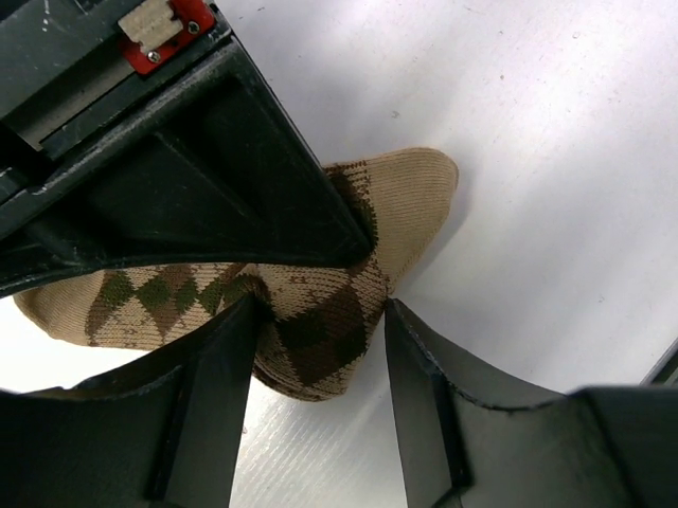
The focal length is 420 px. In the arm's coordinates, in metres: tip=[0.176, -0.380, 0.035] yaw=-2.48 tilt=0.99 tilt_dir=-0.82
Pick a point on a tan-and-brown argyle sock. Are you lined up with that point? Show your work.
Tan-and-brown argyle sock: pixel (328, 309)
Spot straight below the gripper: (321, 305)
Error right in the picture ~ 0.004 m
Error up in the picture ~ -0.002 m
Picture right, in the arm's axes = (cos(yaw), sin(yaw)) = (cos(-2.48), sin(-2.48)) = (-0.789, -0.614)
Picture up, in the arm's axes = (-sin(yaw), cos(yaw)) = (0.614, -0.789)
Move = error right * picture right + error up * picture up = 0.004 * (-0.789, -0.614) + (-0.002) * (0.614, -0.789) = (-0.004, -0.001) m
Goal = tip + move = (0.176, -0.380) + (-0.004, -0.001) = (0.172, -0.381) m
Length of the move = sqrt((-0.004)**2 + (-0.001)**2) = 0.004 m
Lined up (within 0.02 m)? 0.004 < 0.02, so yes
